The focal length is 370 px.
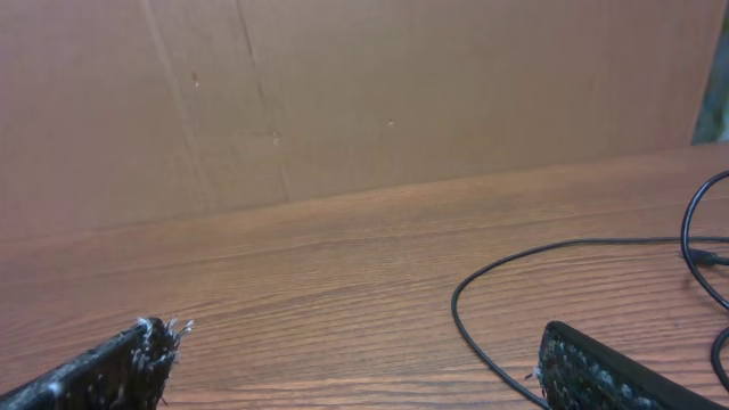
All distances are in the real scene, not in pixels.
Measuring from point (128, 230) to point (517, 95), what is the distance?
703mm

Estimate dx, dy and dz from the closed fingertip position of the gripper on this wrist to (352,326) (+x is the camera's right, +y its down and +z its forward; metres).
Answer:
(-0.008, 0.083, 0.259)

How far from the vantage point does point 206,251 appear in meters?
0.540

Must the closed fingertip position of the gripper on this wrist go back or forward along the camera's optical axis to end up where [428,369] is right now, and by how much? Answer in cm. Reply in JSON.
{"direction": "forward", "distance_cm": 20.2}

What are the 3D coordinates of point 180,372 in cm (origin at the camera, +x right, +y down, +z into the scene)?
(-16.6, 15.6, 33.7)

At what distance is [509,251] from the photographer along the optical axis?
1.371 feet

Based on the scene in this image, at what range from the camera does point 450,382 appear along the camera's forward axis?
28.4 cm

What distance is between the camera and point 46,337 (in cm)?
41.8

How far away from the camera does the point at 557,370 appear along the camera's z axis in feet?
0.284

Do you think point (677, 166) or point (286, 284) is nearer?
point (286, 284)

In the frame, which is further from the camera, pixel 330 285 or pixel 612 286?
pixel 330 285

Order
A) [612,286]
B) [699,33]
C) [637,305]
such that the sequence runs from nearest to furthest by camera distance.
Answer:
[637,305] < [612,286] < [699,33]

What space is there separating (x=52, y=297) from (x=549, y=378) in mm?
619

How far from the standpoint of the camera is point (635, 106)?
1.871 feet

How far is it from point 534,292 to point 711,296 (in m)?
0.138

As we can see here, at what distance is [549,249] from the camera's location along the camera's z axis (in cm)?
40.8

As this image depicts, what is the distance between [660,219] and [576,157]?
20.6cm

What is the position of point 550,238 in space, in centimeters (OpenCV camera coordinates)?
(22.0, 4.1, 42.7)

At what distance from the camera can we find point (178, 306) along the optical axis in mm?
430

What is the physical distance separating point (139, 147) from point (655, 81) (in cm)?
83.0

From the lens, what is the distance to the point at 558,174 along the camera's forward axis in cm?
57.1

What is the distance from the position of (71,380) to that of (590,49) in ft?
2.177

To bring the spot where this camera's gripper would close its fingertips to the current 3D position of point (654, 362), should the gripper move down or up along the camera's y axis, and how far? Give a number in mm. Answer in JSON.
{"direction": "down", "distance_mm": 82}

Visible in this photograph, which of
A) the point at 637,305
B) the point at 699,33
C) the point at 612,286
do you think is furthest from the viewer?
the point at 699,33

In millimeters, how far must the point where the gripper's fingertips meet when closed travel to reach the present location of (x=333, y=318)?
286

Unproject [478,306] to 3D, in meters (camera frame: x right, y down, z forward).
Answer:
(0.111, 0.098, 0.349)

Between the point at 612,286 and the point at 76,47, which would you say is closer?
the point at 612,286
